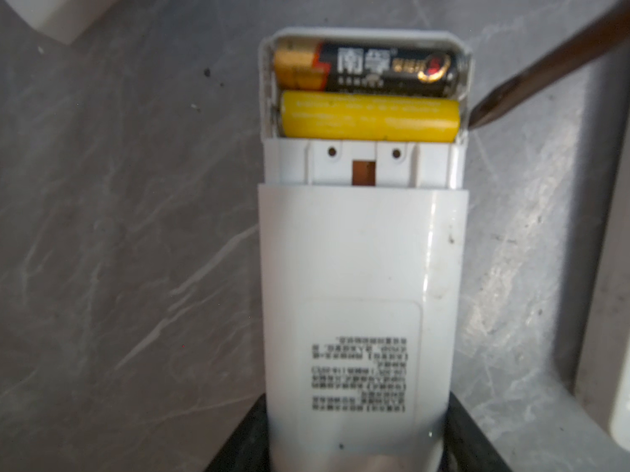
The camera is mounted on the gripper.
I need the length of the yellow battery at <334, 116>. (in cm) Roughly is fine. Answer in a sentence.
Tip to tip, the yellow battery at <334, 116> measures about 4 centimetres.
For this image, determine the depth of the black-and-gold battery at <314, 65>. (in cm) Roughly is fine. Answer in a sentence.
The depth of the black-and-gold battery at <314, 65> is 7 centimetres.
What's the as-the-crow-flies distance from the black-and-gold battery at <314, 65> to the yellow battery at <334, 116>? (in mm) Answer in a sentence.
The vector from the black-and-gold battery at <314, 65> to the yellow battery at <334, 116> has a length of 11 millimetres.
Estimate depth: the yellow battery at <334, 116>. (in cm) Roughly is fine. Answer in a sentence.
The z-distance from the camera to the yellow battery at <334, 116> is 7 centimetres.
